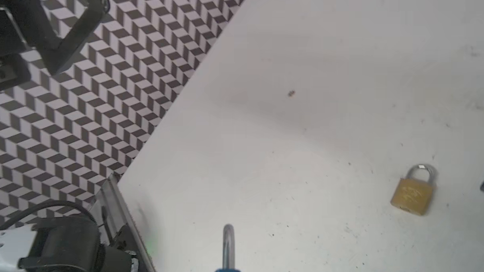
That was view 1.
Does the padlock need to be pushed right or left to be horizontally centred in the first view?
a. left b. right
a. left
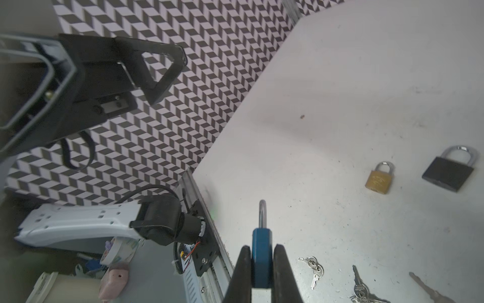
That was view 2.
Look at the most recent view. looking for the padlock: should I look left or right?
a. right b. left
a. right
